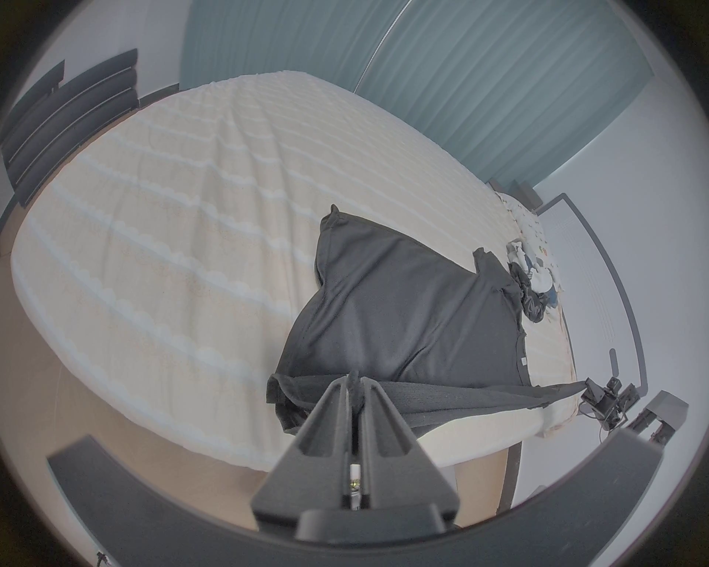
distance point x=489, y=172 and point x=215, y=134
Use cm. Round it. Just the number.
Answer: 194
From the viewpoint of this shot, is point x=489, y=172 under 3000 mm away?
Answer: Yes
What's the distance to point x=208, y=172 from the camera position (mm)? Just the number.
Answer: 223
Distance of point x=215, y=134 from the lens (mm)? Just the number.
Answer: 258
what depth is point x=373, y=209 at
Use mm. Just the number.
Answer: 350
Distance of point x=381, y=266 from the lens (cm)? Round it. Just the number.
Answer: 29
